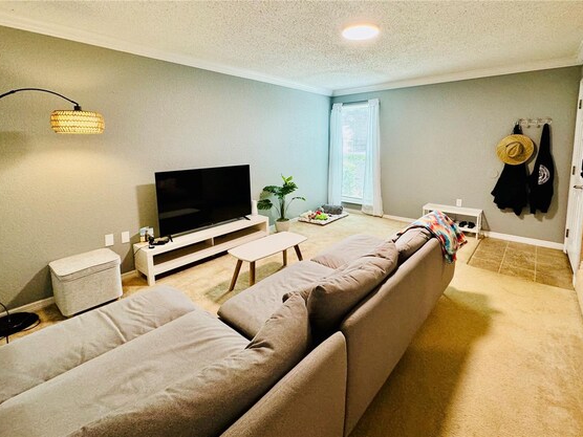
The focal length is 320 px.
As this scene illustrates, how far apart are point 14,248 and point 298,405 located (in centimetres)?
291

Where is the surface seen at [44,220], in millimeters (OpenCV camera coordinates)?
(-2162, 19, 2835)

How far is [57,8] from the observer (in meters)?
2.38

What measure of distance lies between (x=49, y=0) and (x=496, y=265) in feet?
15.5

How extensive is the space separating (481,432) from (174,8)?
3.29 meters

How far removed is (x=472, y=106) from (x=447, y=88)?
472 millimetres

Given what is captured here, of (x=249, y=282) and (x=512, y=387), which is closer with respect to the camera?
(x=512, y=387)

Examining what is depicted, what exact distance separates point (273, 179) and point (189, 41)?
7.71 feet

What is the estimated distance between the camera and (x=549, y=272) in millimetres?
3360

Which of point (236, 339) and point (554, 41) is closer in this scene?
point (236, 339)

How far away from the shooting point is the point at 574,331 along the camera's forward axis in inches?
92.2

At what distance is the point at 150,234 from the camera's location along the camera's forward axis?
11.4ft

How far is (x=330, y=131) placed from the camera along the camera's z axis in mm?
6132

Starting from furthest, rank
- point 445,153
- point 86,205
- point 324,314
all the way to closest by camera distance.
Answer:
point 445,153 > point 86,205 > point 324,314

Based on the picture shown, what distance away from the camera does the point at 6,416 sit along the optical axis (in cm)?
121

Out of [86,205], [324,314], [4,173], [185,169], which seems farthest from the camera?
[185,169]

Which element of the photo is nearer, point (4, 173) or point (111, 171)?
point (4, 173)

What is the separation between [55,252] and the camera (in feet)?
9.60

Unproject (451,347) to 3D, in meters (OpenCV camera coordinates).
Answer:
(1.12, 0.90, 2.19)

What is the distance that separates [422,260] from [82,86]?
322 centimetres

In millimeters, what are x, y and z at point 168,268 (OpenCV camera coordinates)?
(-1290, 529, 3364)

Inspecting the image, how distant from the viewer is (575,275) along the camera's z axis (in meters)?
3.07

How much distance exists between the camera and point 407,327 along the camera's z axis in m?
1.87
